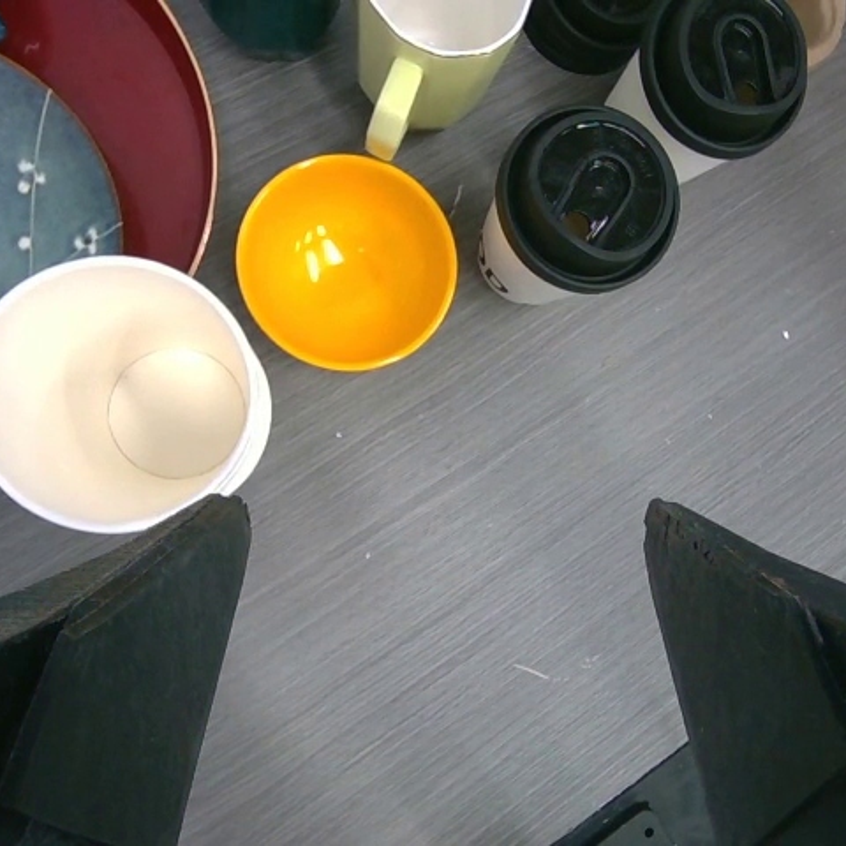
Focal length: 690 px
Prompt: Determine the physical width of the orange bowl at column 346, row 259. Answer in a sentence.
Response: Measured across, the orange bowl at column 346, row 259 comes to 111 mm.

Prompt: ok so the orange bowl at column 346, row 259 and the pale yellow mug at column 432, row 53, which one is further away from the camera in this shot
Answer in a sentence.
Response: Of the orange bowl at column 346, row 259 and the pale yellow mug at column 432, row 53, the one with the larger depth is the orange bowl.

